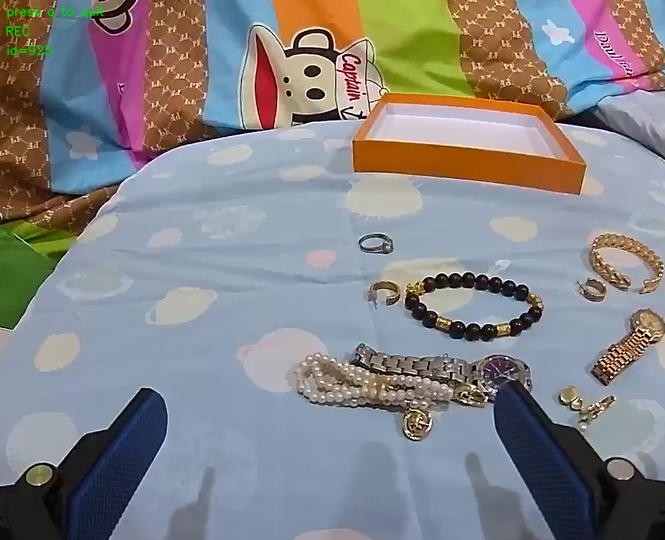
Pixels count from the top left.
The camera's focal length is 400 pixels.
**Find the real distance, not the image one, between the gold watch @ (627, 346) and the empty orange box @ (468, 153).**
19.7 cm

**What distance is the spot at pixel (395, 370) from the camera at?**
17.5 cm

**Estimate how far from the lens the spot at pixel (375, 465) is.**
14.5 cm

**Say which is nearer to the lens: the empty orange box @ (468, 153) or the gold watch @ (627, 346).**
the gold watch

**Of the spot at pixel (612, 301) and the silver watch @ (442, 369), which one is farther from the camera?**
the spot at pixel (612, 301)

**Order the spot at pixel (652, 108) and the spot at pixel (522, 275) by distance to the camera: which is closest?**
the spot at pixel (522, 275)

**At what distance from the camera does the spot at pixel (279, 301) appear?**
22.8 cm

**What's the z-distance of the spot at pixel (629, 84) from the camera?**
50.2 cm

